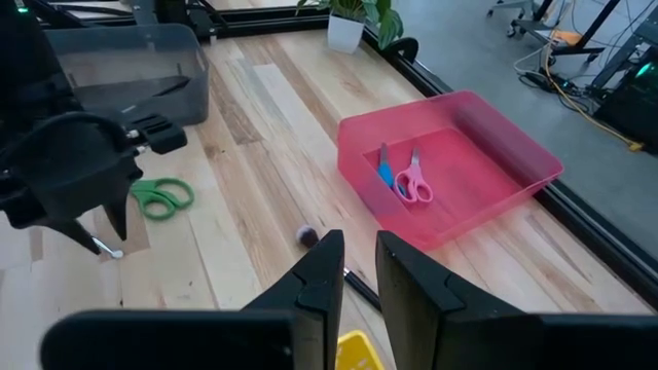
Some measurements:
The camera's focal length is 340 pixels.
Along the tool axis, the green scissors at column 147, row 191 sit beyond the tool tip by 26 centimeters.
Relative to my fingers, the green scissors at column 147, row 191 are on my left.
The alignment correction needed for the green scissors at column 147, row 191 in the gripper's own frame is 22 centimeters to the left and 8 centimeters down.
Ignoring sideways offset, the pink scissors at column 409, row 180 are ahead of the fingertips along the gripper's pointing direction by 33 centimeters.
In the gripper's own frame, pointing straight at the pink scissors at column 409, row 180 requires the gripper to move down.
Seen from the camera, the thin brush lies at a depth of 37 centimeters.
